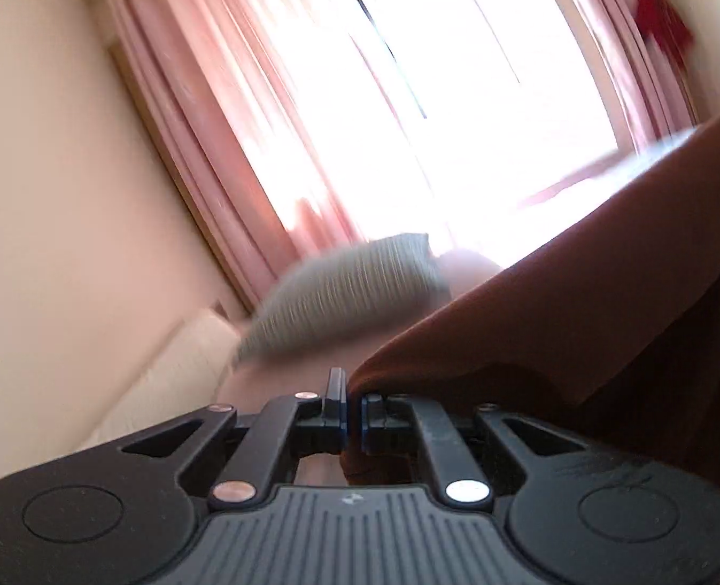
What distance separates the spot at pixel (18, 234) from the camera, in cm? roughly 87.3 cm
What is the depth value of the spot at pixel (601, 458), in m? roughly 0.064 m
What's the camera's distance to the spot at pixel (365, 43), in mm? roughly 1620 mm
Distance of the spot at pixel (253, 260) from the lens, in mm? roughly 2046 mm
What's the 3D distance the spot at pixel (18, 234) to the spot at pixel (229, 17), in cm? roughly 134.0 cm
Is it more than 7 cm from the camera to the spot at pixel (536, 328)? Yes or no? yes
